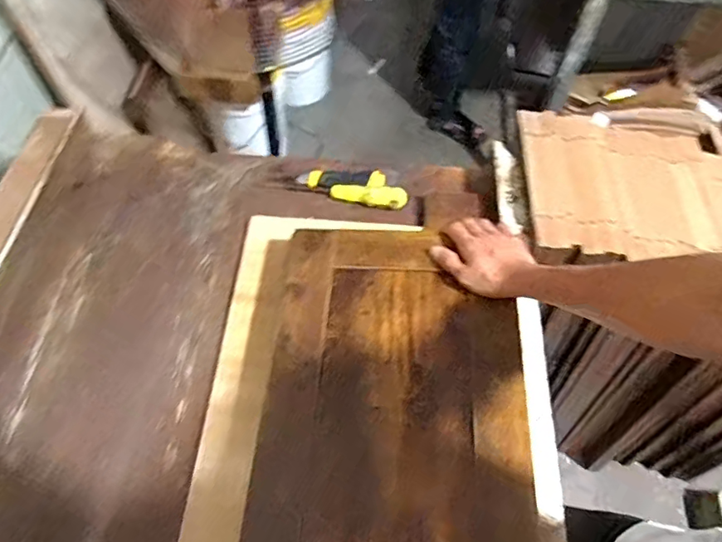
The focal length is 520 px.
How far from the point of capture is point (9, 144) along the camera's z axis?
119.8 centimetres

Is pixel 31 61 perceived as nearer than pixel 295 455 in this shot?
No

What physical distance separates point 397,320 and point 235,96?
1287mm

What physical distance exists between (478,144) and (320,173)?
160.9 cm

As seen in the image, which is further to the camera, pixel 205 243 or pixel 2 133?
pixel 2 133

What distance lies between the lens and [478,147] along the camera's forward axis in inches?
92.12

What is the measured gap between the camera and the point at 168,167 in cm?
90.9

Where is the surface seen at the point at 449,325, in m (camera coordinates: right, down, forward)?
(0.110, 0.069, 0.646)

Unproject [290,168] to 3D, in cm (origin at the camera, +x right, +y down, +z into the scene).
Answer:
(-12.3, -17.6, 90.4)

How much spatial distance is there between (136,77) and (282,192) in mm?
942

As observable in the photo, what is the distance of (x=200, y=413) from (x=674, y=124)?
6.894 ft

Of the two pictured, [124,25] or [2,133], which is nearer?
[2,133]

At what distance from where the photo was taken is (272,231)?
2.638ft

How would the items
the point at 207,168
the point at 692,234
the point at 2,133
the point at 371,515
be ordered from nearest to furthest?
the point at 371,515 < the point at 692,234 < the point at 207,168 < the point at 2,133

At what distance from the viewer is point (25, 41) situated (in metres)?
1.209

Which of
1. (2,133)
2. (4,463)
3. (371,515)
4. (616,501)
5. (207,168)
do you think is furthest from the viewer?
(616,501)

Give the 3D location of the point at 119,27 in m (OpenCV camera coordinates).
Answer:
(-0.665, -0.668, 1.454)

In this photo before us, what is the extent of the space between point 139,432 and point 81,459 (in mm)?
71

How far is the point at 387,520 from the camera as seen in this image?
51.9 centimetres

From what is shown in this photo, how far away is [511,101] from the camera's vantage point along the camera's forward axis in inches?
87.28

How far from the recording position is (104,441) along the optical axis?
633 millimetres

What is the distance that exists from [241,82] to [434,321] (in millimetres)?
1268

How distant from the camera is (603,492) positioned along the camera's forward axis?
137.8cm
